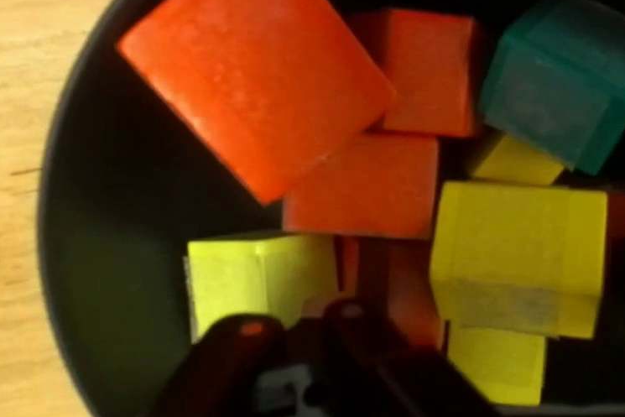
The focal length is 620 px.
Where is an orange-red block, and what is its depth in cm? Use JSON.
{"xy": [244, 50], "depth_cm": 12.8}
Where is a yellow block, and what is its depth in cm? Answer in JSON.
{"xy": [516, 268], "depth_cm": 14.0}
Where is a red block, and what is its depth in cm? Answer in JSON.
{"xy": [367, 195], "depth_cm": 14.8}
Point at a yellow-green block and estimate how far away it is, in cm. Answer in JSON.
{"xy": [497, 357], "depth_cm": 16.8}
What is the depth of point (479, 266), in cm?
14.1
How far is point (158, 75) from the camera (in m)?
0.124
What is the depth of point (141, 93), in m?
0.143
